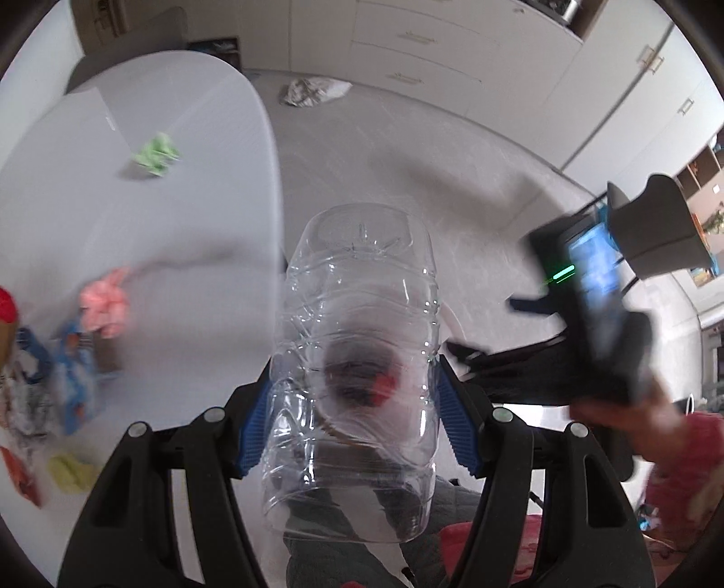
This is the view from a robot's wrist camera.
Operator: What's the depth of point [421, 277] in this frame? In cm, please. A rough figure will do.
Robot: 14
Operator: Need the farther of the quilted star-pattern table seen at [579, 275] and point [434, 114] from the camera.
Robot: no quilted star-pattern table in view
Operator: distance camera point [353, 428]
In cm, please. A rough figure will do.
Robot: 8
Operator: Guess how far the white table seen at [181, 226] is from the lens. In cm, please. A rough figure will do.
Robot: 18
